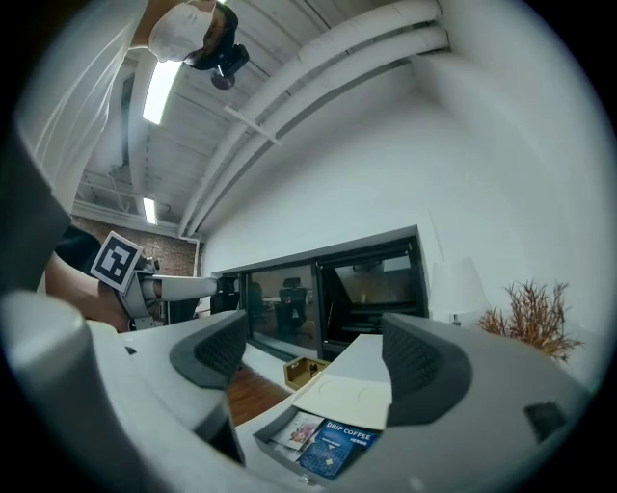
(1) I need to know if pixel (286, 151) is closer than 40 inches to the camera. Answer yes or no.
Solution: No
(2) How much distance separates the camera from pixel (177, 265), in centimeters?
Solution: 278.9 centimeters
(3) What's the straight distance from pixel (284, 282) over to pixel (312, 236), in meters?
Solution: 0.876 meters
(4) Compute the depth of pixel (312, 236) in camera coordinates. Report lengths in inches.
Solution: 45.4 inches
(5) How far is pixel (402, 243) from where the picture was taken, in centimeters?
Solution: 94.9 centimeters
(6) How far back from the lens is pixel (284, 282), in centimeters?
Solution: 174.3 centimeters
